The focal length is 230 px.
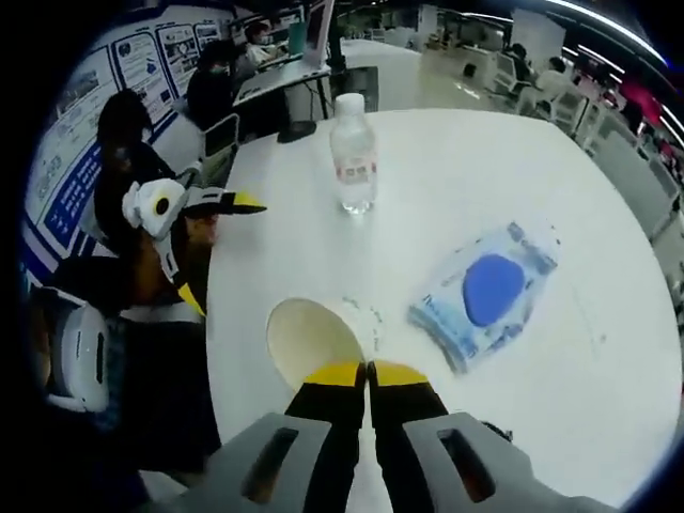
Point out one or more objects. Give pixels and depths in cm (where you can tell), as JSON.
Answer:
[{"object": "paper cup", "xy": [315, 340], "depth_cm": 12.5}, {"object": "water bottle", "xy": [353, 155]}]

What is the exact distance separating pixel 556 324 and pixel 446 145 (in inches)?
16.14

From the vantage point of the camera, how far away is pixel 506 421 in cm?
18.3

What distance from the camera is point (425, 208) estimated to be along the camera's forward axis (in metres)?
0.342

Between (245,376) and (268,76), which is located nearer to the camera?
(245,376)

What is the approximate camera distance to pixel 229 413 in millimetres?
203

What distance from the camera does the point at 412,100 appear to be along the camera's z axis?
63.91 inches

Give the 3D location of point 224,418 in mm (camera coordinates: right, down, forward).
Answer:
(-186, 207, 198)

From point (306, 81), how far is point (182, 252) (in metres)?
0.497

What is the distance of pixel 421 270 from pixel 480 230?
0.123 m

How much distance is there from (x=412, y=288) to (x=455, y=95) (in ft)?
11.053

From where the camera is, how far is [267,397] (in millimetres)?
218

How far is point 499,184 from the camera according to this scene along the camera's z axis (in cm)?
36.9

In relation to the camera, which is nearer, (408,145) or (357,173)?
(357,173)

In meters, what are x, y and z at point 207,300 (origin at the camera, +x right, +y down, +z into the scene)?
(-0.244, 0.062, 0.282)

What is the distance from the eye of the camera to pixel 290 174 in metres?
0.404

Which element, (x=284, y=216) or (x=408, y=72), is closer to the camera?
(x=284, y=216)

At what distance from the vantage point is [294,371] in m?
0.129
